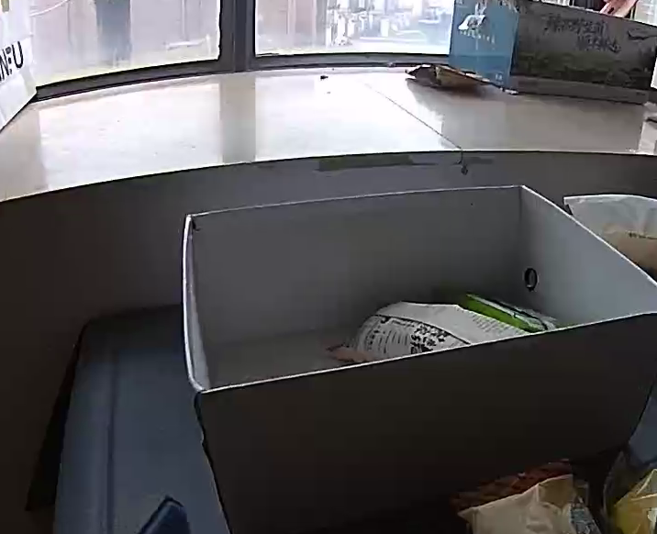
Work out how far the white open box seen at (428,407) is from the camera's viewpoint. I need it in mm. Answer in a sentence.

The distance between the lens and the white open box seen at (428,407) is 281 millimetres.

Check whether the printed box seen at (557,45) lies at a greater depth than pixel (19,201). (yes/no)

Yes.

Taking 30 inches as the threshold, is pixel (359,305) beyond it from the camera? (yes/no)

No.

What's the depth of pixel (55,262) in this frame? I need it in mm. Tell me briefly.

The distance from the camera to pixel (55,262) is 487 millimetres.

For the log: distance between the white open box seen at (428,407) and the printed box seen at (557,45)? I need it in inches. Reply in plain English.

Straight-line distance, the white open box seen at (428,407) to the printed box seen at (557,45): 29.5 inches.

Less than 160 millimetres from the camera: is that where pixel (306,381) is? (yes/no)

No.

